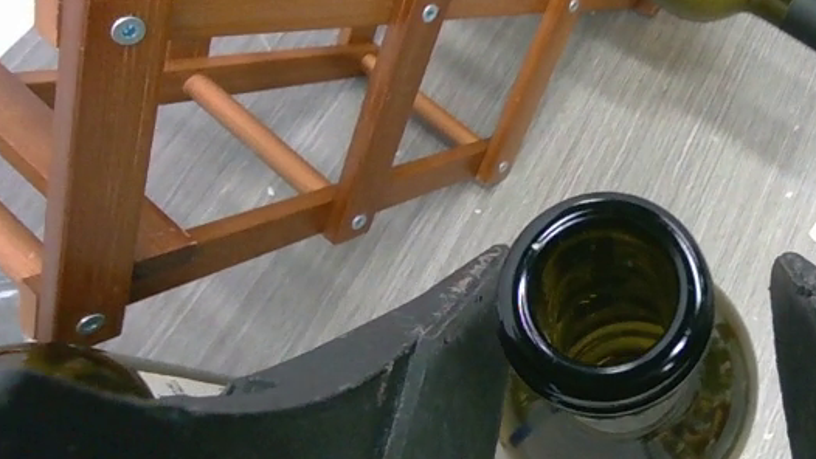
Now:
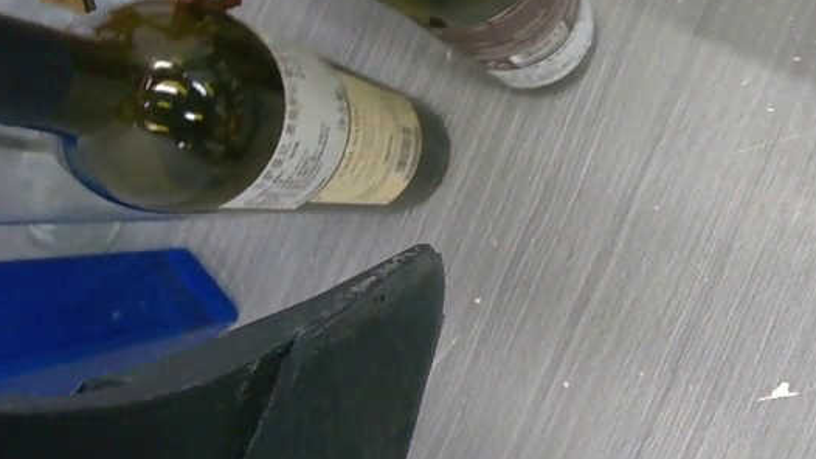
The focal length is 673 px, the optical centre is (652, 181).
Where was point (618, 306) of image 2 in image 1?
out of view
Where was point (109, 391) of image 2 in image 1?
on the gripper
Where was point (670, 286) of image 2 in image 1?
out of view
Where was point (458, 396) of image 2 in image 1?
out of view
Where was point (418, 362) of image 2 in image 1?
on the gripper
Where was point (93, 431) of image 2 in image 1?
on the gripper
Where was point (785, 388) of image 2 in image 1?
out of view
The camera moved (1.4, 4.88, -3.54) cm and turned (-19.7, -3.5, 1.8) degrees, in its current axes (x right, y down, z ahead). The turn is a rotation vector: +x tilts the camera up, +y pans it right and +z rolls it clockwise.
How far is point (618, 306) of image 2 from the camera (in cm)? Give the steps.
Same point in image 1: out of view, so can't triangulate
Estimated depth ~ 40.2 cm
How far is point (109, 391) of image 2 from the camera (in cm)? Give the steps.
Same point in image 1: it moves with the camera, so can't triangulate
Estimated depth ~ 7.2 cm
